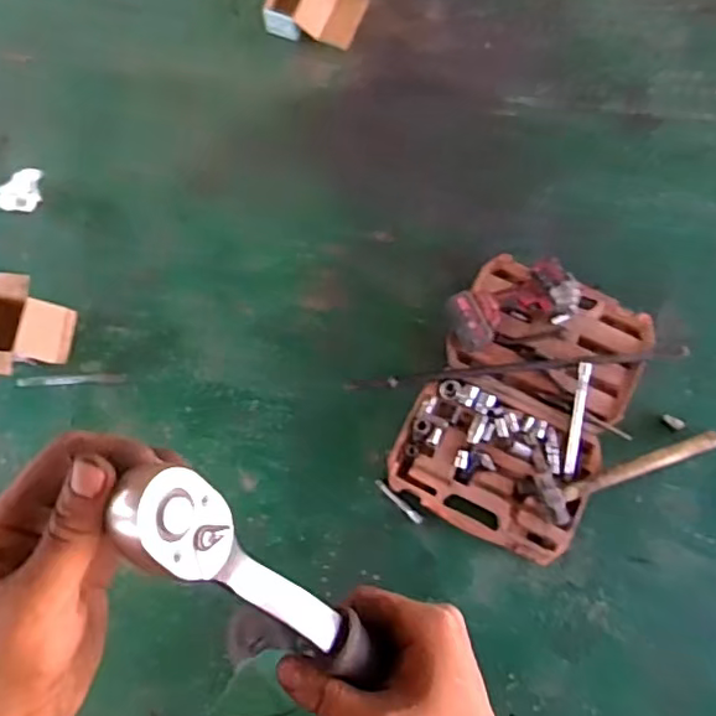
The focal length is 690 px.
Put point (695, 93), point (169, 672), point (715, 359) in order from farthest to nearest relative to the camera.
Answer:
point (695, 93)
point (715, 359)
point (169, 672)

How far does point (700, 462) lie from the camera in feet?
4.67

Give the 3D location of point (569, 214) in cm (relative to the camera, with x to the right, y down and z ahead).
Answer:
(49.7, -33.7, 161.9)

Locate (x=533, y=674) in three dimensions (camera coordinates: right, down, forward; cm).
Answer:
(34.3, 62.0, 134.7)

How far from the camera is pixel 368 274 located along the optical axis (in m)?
1.54

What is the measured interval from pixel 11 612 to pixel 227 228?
1413 mm

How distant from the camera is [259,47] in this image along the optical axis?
1743mm

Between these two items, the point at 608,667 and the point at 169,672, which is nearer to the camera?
the point at 169,672

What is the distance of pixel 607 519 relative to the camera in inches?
55.44

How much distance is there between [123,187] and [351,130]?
565 mm

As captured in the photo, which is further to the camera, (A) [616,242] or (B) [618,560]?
(A) [616,242]

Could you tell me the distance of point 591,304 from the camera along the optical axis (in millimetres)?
1468

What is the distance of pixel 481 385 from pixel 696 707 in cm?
74.9

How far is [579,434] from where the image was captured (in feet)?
4.61

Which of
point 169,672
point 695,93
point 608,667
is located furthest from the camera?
point 695,93

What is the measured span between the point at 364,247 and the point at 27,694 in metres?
1.35

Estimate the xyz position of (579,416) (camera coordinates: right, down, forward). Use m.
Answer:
(0.451, 0.120, 1.402)

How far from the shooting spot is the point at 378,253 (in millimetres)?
1547

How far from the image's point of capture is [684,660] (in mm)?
1360

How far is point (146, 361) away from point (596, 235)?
3.532 feet

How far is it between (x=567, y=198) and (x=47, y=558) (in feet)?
5.09

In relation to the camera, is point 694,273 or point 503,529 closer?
point 503,529

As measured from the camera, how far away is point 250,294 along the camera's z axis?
157.6cm
